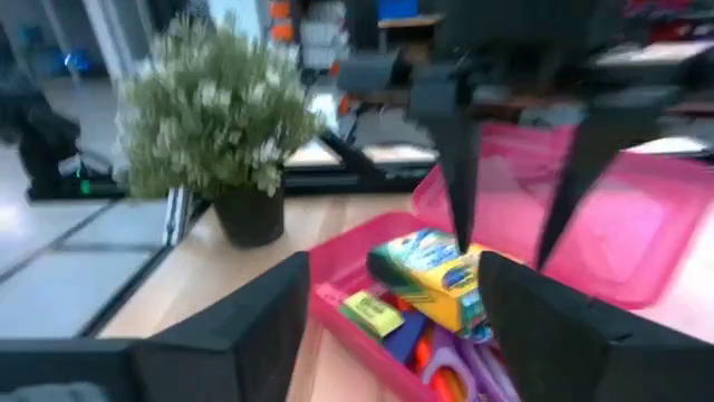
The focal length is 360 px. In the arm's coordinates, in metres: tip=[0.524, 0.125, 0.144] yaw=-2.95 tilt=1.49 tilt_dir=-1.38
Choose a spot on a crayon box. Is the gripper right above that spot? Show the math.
Crayon box: pixel (430, 278)
Where the gripper would land: below the picture
Offset right in the picture ≈ 0.032 m
Offset up in the picture ≈ 0.111 m
Picture right, in the arm's axes = (cos(yaw), sin(yaw)) = (cos(-2.95), sin(-2.95)) = (-0.982, -0.190)
Picture up, in the arm's axes = (-sin(yaw), cos(yaw)) = (0.190, -0.982)
Move = offset right × picture right + offset up × picture up = 0.032 × (-0.982, -0.190) + 0.111 × (0.190, -0.982) = (-0.010, -0.115) m
Goal = tip + move = (0.524, 0.125) + (-0.010, -0.115) = (0.514, 0.010) m
Distance to move = √((-0.010)² + (-0.115)²) = 0.115 m
Lined up (within 0.02 m)? 0.115 ≥ 0.02, so no
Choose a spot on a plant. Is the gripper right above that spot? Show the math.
Plant: pixel (218, 123)
Where the gripper would land: below the picture
Offset right in the picture ≈ -0.121 m
Offset up in the picture ≈ 0.195 m
Picture right, in the arm's axes = (cos(yaw), sin(yaw)) = (cos(-2.95), sin(-2.95)) = (-0.982, -0.190)
Picture up, in the arm's axes = (-sin(yaw), cos(yaw)) = (0.190, -0.982)
Move = offset right × picture right + offset up × picture up = -0.121 × (-0.982, -0.190) + 0.195 × (0.190, -0.982) = (0.156, -0.168) m
Goal = tip + move = (0.524, 0.125) + (0.156, -0.168) = (0.680, -0.043) m
Distance to move = √(0.156² + (-0.168)²) = 0.229 m
Lined up (within 0.02 m)? 0.229 ≥ 0.02, so no
